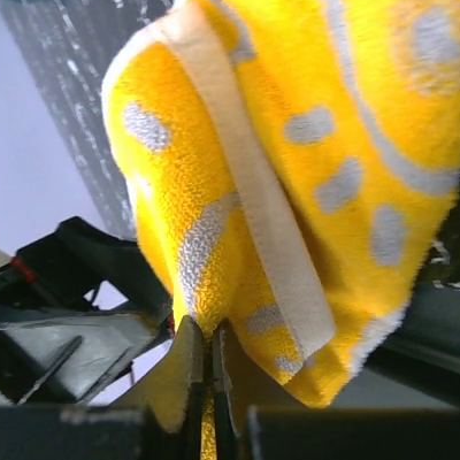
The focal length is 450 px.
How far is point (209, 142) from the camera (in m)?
0.130
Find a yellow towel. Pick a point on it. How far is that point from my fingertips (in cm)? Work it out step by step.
Where the fingertips would meet: at (209, 329), depth ≈ 14.9 cm
Yellow towel: at (293, 128), depth ≈ 12.9 cm
Forward = object depth - fingertip depth = 12.9 - 14.9 = -2.0 cm
Right of the fingertips ≈ 2.4 cm
Down from the fingertips ≈ -6.0 cm
Distance = sqrt(forward^2 + right^2 + down^2) = sqrt((-2.0)^2 + 2.4^2 + (-6.0)^2) = 6.8 cm
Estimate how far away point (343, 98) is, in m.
0.112
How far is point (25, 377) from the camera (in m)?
0.228
